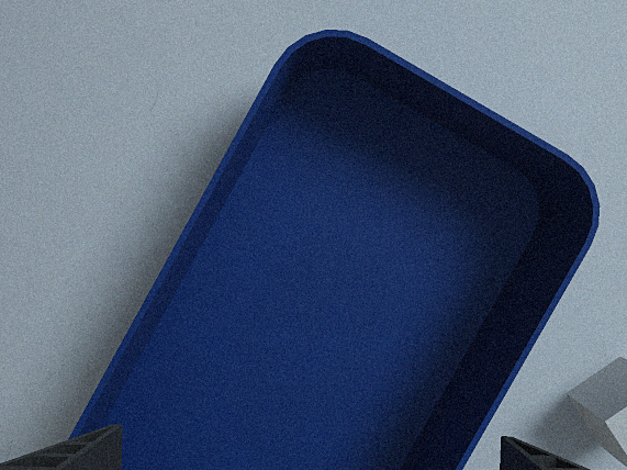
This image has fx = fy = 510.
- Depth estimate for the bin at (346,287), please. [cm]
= 30.9
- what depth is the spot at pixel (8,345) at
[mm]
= 311
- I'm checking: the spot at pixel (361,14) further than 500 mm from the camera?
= Nope
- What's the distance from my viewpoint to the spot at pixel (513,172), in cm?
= 30.7
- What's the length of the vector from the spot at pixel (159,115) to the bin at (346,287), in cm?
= 15.3
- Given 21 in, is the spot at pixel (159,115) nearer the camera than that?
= Yep
